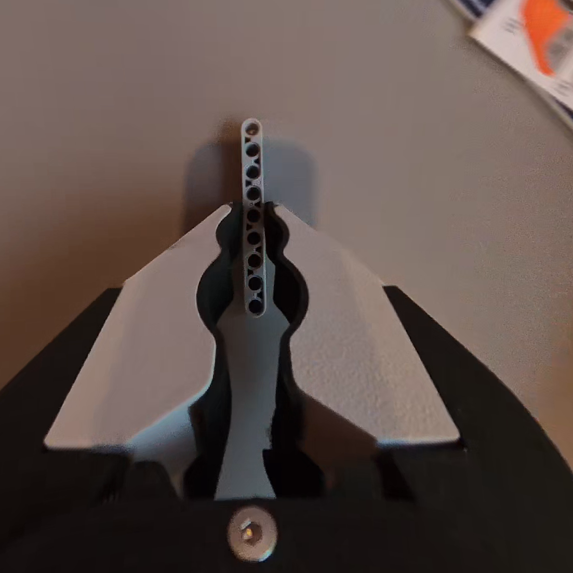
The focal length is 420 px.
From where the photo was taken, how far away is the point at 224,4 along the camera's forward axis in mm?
153

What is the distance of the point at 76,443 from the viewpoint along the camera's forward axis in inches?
2.56

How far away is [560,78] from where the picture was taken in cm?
15.0

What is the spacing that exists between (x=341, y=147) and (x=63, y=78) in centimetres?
11.4

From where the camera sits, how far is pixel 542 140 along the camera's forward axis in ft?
0.503

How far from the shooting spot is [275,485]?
15.6 centimetres

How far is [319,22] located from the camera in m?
0.153

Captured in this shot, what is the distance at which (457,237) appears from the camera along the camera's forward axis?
154 mm

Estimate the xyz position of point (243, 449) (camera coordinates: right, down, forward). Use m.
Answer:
(-0.017, 0.057, 0.156)

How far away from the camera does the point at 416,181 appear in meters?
0.154

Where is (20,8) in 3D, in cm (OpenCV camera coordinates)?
(-11.0, -11.5, 15.3)

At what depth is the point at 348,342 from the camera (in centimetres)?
8.4

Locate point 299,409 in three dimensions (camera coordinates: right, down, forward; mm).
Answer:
(2, 20, 73)
